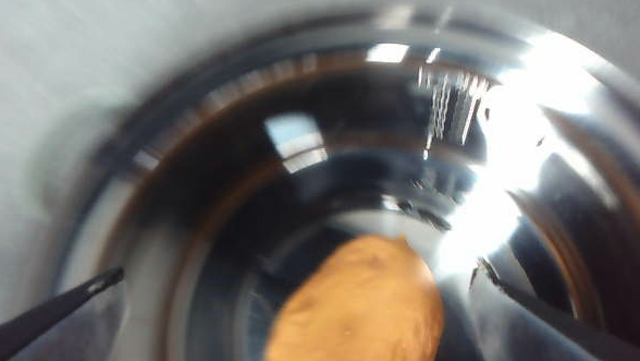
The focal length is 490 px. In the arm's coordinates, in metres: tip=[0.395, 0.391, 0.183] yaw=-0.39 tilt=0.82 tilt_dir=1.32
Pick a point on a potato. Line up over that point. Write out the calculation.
Potato: pixel (351, 350)
Going straight down, the gripper lands at: (320, 317)
Gap right in the picture ≈ 0.011 m
Gap up in the picture ≈ -0.012 m
Picture right, in the arm's axes = (cos(yaw), sin(yaw)) = (cos(-0.39), sin(-0.39)) = (0.925, -0.380)
Picture up, in the arm's axes = (-sin(yaw), cos(yaw)) = (0.380, 0.925)
Move = gap right × picture right + gap up × picture up = 0.011 × (0.925, -0.380) + (-0.012) × (0.380, 0.925) = (0.006, -0.015) m
Target = tip + move = (0.395, 0.391) + (0.006, -0.015) = (0.401, 0.376) m
Length of the move = √(0.006² + (-0.015)²) = 0.016 m
Lined up before the move (within 0.02 m)? 0.016 < 0.02, so yes
